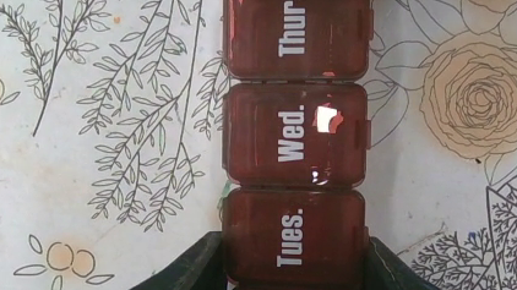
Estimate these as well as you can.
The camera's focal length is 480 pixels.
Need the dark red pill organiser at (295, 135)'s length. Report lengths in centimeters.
4.0 cm
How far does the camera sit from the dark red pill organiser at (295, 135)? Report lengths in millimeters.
129 mm
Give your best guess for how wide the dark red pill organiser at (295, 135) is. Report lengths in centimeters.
2.7 cm
